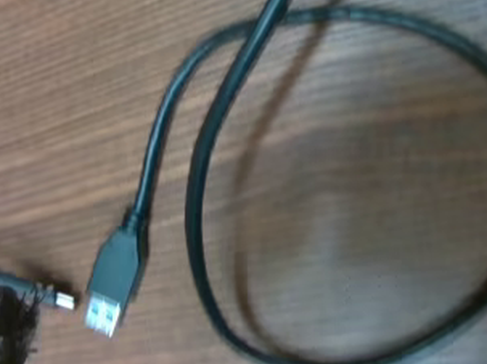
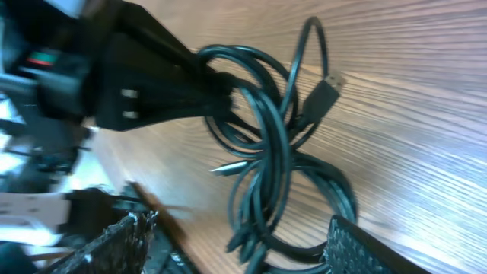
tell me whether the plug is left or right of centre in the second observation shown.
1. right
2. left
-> 1
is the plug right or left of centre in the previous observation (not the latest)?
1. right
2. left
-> 2
